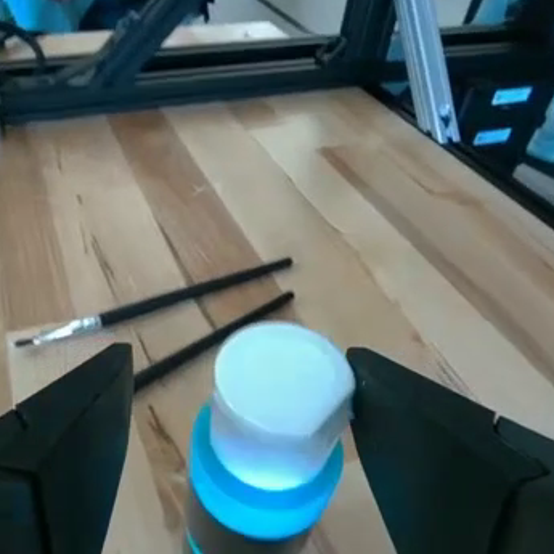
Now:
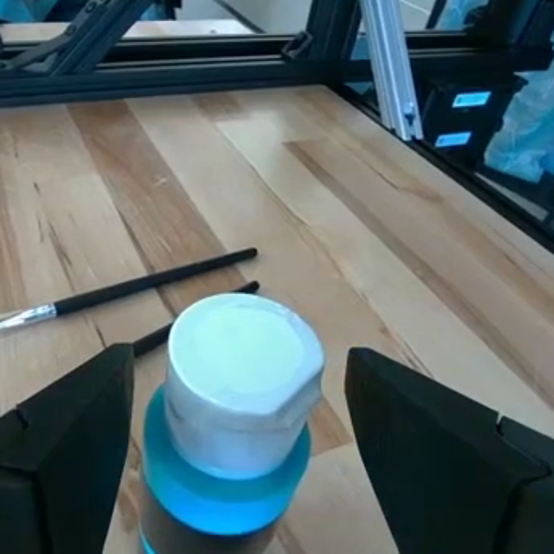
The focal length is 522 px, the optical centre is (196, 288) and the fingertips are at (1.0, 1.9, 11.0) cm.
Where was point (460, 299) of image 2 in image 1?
[493, 306]
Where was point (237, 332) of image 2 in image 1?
[277, 360]
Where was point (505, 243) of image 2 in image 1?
[541, 247]
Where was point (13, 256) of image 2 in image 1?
[60, 267]
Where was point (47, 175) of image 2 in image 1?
[89, 188]
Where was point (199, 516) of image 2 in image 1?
[243, 522]
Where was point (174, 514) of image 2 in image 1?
[220, 520]
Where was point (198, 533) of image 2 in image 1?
[242, 537]
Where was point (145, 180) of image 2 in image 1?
[182, 190]
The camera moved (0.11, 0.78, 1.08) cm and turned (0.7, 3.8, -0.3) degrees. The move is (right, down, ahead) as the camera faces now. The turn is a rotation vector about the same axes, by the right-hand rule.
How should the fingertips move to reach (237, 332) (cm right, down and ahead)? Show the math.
In image 1: (277, 360)
Lens distortion: small
With the camera's turn undone = (277, 360) rotated by (-0.7, -3.8, 0.3) degrees = (242, 366)
Shift in y = 366 − 332 = 34 px
Pixels from centre = 366 − 288 = 78 px
Depth = (focal length × move down − pixels from centre × move ahead) / shift = (522 × 0.78 − 78 × 1.08) / 34 = (407.16 − 84.24) / 34 = 322.92 / 34 = 9.5 cm
Right of the camera = (x − centre x) × depth / focal length = (237 − 196) × 9.5 / 522 = 0.7 cm
Down from the camera = (y − centre y) × depth / focal length = (332 − 288) × 9.5 / 522 = 0.8 cm
Offset = (right, down, depth) − fingertips = (0.7, 0.8, 9.5) − (1.0, 1.9, 11.0) = (-0.3, -1.1, -1.5) cm
Between the fingers? maybe
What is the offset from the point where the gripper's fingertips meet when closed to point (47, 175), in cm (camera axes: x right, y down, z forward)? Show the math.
In image 1: (89, 188)
Lens distortion: small
With the camera's turn undone = (89, 188) rotated by (-0.7, -3.8, 0.3) degrees = (53, 192)
Shift in y = 192 − 175 = 17 px
Pixels from centre = 192 − 288 = -96 px
Depth = (focal length × move down − pixels from centre × move ahead) / shift = (522 × 0.78 − (-96) × 1.08) / 17 = (407.16 − (-103.68)) / 17 = 510.84 / 17 = 30.0 cm
Right of the camera = (x − centre x) × depth / focal length = (47 − 196) × 30.0 / 522 = -8.6 cm
Down from the camera = (y − centre y) × depth / focal length = (175 − 288) × 30.0 / 522 = -6.5 cm
Offset = (right, down, depth) − fingertips = (-8.6, -6.5, 30.0) − (1.0, 1.9, 11.0) = (-9.6, -8.4, 19.0) cm
Between the fingers? no
